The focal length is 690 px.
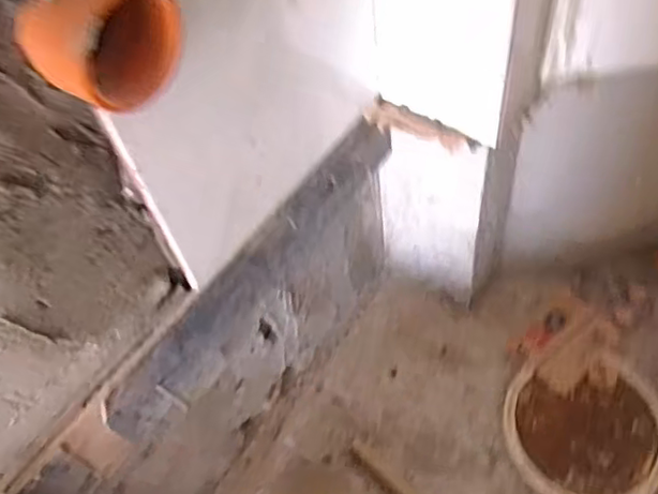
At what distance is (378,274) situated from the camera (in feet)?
3.136

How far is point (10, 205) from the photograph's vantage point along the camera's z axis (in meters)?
0.390

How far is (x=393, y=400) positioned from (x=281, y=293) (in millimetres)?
249

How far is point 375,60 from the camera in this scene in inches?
24.03

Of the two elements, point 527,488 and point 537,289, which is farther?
point 537,289

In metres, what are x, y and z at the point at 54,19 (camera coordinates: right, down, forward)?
(-0.124, -0.104, 0.328)

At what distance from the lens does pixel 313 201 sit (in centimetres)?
64.4

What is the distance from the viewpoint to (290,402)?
2.870 ft

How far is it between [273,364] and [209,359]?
0.584ft

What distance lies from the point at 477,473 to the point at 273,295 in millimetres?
343

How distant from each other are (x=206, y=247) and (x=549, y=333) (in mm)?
522

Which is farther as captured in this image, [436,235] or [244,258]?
[436,235]

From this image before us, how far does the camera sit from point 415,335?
90.8cm

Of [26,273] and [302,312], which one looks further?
[302,312]

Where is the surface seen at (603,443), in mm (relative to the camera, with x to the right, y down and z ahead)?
(335, 238, 810)

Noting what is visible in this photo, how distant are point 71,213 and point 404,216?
0.467 m

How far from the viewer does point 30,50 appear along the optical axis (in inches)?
13.42

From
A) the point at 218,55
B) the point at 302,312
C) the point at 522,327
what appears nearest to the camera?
the point at 218,55

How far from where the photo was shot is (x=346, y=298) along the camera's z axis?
0.891 metres

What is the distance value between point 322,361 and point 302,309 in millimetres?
140

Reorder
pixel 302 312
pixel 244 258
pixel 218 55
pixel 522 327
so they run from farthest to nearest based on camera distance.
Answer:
pixel 522 327, pixel 302 312, pixel 244 258, pixel 218 55

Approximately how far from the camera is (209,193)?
1.627 ft

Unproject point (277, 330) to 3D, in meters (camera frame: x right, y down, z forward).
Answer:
(-0.053, 0.090, 0.761)
